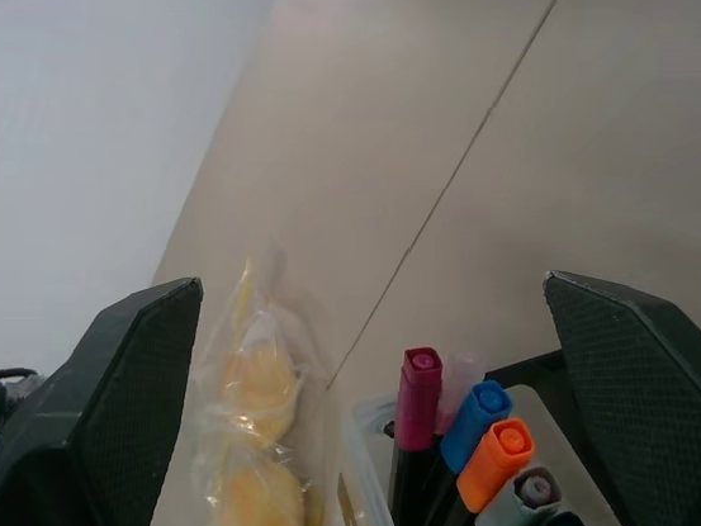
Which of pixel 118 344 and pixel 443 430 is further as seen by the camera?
pixel 443 430

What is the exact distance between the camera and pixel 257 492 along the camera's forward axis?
10.60 inches

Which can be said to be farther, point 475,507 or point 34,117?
point 34,117

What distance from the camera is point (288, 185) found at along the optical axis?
399mm

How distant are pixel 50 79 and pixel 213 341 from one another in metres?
0.387

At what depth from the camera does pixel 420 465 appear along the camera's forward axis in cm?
13.0

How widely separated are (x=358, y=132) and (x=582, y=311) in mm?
268

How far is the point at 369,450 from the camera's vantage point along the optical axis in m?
0.148

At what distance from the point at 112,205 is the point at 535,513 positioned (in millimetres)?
636

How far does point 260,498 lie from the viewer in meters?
0.267

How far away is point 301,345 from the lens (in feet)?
0.995

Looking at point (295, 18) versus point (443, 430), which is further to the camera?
point (295, 18)

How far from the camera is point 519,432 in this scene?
0.109m

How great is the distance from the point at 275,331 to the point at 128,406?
0.805ft

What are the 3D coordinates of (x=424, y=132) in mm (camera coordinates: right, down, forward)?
(41, -74, 283)

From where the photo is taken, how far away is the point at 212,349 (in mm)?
418

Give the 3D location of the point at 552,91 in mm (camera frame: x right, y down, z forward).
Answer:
(88, -75, 221)

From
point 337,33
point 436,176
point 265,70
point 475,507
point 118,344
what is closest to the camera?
point 118,344

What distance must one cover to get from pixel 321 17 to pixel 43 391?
1.452 ft

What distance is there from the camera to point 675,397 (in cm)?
6.8

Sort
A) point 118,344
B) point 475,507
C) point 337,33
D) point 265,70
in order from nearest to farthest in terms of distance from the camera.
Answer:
point 118,344 < point 475,507 < point 337,33 < point 265,70

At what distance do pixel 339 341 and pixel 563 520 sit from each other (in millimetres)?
201

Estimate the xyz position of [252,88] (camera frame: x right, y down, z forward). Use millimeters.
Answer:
(-108, -193, 542)
